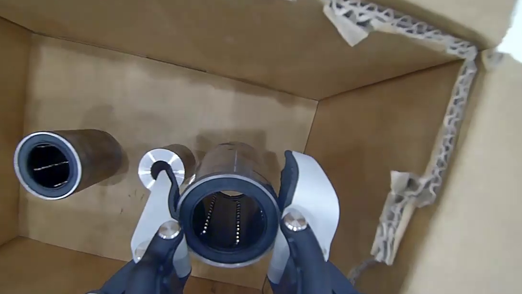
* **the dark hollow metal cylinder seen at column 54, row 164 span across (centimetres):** 4.9
